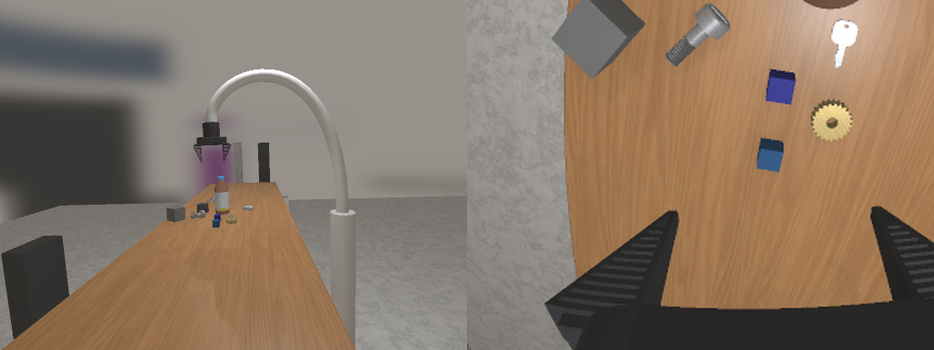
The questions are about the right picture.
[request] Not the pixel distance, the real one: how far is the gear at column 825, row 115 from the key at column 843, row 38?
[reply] Measured point to point, the gear at column 825, row 115 and the key at column 843, row 38 are 2.9 inches apart.
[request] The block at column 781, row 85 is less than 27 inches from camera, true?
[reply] yep
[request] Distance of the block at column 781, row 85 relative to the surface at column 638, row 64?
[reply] Measured in 3D, the distance from the surface at column 638, row 64 to the block at column 781, row 85 is 5.5 inches.
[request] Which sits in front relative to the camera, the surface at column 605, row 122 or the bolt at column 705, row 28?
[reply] In this photo, of the surface at column 605, row 122 and the bolt at column 705, row 28, the one closer to the camera is the bolt at column 705, row 28.
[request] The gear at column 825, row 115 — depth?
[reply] Measured from the camera, the gear at column 825, row 115 is 14.3 inches away.
